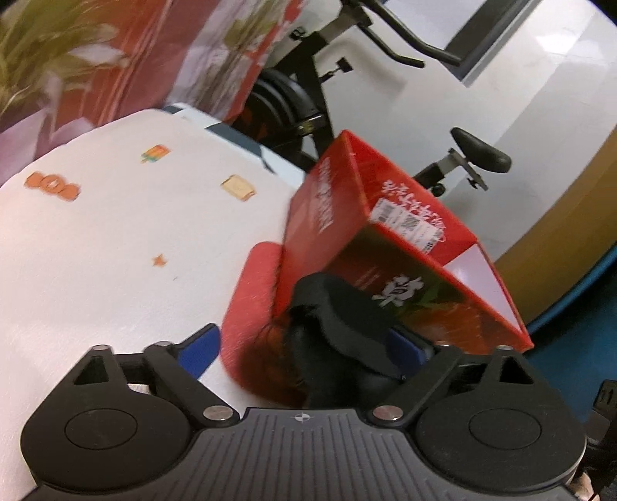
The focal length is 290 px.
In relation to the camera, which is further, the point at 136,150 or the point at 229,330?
the point at 136,150

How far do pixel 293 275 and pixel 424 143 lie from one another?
42.71 inches

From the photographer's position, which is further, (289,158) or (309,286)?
(289,158)

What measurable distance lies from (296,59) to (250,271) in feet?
2.488

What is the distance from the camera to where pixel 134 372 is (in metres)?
0.080

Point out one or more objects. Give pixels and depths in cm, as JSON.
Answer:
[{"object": "red floral curtain", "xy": [116, 58], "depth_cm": 20.2}, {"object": "red mat", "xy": [251, 308], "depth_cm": 24.0}, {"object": "open box", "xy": [370, 239], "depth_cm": 18.1}, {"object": "mask", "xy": [339, 320], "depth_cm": 14.1}]

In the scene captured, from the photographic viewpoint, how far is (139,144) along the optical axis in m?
0.290

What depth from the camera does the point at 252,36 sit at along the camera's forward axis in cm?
46.0

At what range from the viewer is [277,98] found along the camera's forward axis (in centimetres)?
78.3

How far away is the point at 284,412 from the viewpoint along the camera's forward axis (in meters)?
0.059

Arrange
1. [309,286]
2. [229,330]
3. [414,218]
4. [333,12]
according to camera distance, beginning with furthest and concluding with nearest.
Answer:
[333,12] → [414,218] → [229,330] → [309,286]

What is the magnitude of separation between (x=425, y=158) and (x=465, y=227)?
81.8 centimetres

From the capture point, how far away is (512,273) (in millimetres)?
679

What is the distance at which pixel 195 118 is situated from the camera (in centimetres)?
42.2

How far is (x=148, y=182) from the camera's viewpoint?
261mm

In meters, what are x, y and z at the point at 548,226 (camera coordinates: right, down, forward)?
(0.693, -0.088, 0.588)

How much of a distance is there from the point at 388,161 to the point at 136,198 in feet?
1.018

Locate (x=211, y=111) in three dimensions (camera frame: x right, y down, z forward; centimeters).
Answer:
(-20.8, -33.6, 57.4)
